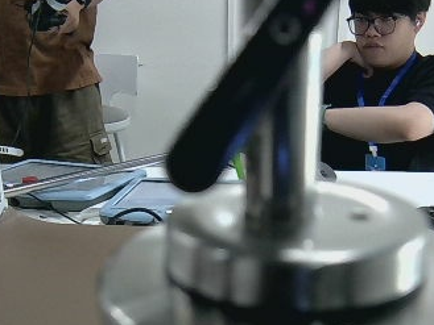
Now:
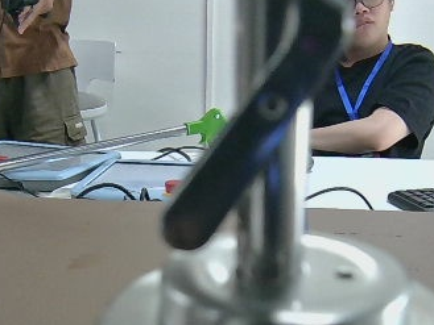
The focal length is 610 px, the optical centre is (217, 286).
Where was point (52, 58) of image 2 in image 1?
[77, 75]
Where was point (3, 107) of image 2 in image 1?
[31, 125]
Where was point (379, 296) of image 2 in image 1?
moved
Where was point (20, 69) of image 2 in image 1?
[47, 86]
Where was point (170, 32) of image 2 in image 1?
[192, 45]
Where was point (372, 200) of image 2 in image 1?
hidden
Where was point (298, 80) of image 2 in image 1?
moved
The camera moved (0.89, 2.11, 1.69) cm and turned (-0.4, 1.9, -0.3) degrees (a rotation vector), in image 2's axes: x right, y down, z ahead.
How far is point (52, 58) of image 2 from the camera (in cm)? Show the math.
In image 1: (77, 75)
Lens distortion: small
Without the rotation = (77, 75) rotated by (0.4, -1.9, 0.3) degrees = (56, 68)
Parallax in y = 68 − 58 = 10 px
Pixels from centre = 68 − 286 = -218 px
Depth = (focal length × move down − pixels from centre × move ahead) ÷ parallax = (610 × 2.11 − (-218) × 1.69) ÷ 10 = (1287.1 − (-368.42)) ÷ 10 = 1655.52 ÷ 10 = 165.6 cm
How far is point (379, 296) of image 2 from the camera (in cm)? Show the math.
In image 1: it moved, so can't triangulate
Depth ≈ 15.4 cm
